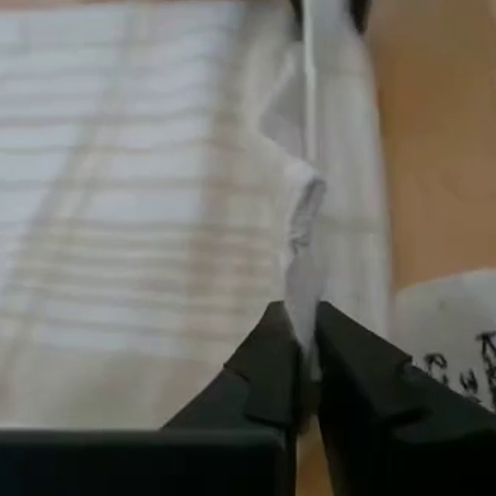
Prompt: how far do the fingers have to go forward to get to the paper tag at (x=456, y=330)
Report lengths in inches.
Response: 1.1 in

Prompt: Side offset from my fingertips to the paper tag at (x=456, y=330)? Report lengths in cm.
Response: Right: 4.9 cm

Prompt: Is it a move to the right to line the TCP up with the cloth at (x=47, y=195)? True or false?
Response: False

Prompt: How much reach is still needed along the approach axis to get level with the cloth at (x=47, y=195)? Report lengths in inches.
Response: 3.8 in

